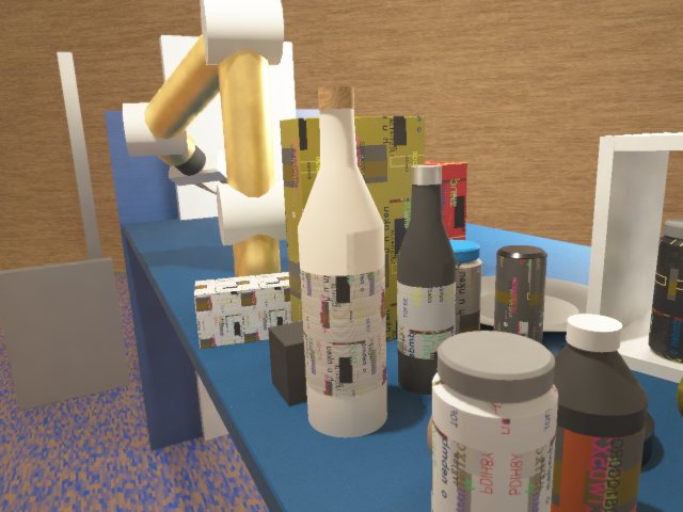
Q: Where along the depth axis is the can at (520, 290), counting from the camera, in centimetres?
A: I'd say 54.0 centimeters.
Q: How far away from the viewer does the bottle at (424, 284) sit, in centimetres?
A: It's 49.1 centimeters away.
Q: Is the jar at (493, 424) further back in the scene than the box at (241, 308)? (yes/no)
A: no
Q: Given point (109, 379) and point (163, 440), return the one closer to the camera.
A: That's point (163, 440).
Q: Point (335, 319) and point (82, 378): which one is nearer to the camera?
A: Point (335, 319) is closest.
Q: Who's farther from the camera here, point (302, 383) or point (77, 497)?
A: Probably point (77, 497).
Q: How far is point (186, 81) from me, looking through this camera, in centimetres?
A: Point (186, 81) sits about 75.3 centimeters away.
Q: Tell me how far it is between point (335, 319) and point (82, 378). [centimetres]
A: Just about 235.2 centimeters.
